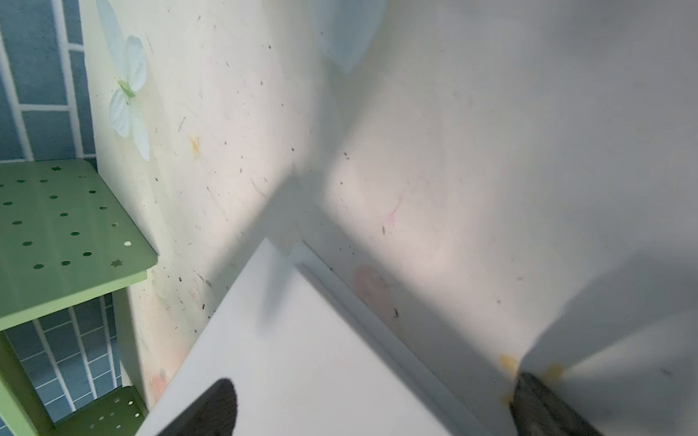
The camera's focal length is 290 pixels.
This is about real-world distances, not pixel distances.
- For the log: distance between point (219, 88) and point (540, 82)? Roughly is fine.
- 15 cm
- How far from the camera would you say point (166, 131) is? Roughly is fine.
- 22 cm
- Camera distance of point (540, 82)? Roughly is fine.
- 7 cm
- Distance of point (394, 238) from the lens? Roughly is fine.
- 11 cm
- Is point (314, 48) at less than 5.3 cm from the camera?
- no
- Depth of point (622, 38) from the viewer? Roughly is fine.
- 6 cm
